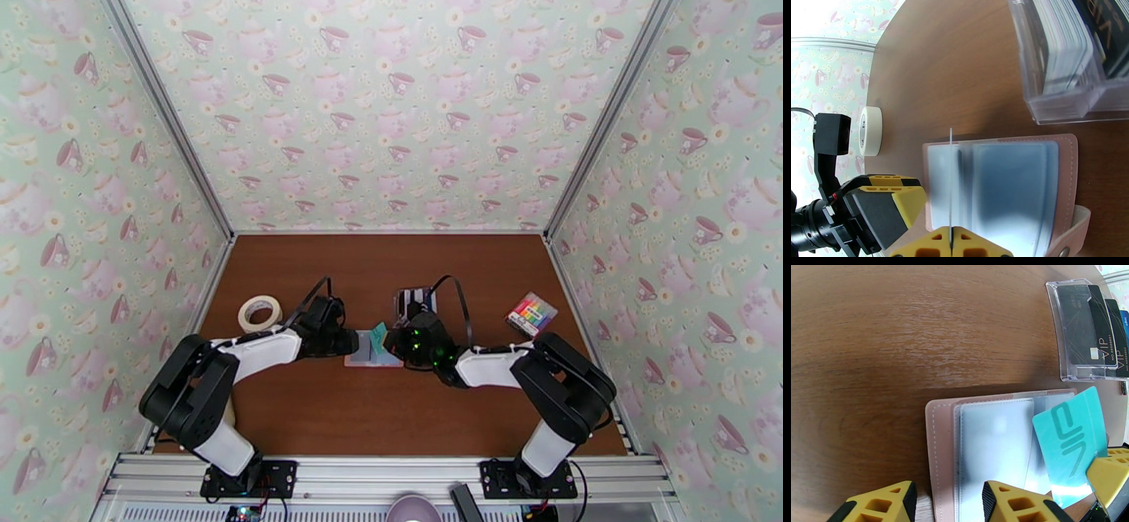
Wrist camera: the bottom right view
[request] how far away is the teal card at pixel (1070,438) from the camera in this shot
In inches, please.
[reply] 3.7 in from the camera.
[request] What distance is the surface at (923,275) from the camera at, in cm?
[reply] Close to 8.9 cm.
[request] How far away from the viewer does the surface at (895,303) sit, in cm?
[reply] Maybe 8.5 cm.
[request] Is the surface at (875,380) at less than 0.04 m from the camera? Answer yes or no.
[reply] No.
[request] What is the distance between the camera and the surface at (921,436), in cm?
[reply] Roughly 9.6 cm from the viewpoint.
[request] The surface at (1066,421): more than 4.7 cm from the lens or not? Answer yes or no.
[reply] Yes.
